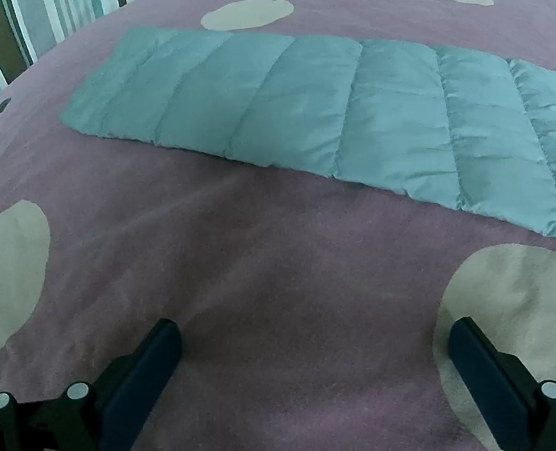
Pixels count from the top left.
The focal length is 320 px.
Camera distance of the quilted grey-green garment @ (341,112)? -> roughly 0.148 m
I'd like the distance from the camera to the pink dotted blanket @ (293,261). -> roughly 0.122 m
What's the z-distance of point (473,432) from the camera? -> roughly 0.078 m
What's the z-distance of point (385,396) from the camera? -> roughly 0.092 m
